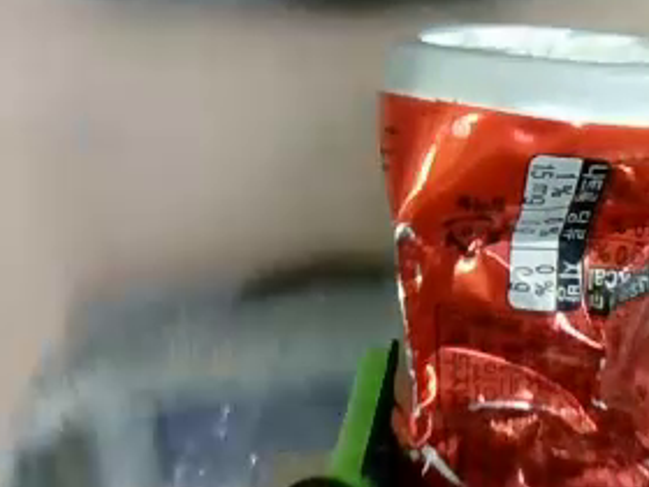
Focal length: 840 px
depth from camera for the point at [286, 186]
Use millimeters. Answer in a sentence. Seen from the camera, the point at [286, 186] lies at a depth of 298 mm.
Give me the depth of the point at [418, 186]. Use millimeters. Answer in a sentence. The depth of the point at [418, 186] is 105 mm.
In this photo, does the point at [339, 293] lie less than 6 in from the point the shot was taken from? No.
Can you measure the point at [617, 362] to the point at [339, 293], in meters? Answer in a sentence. The 3D distance between the point at [617, 362] and the point at [339, 293] comes to 0.18 m.
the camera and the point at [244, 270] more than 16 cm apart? Yes.
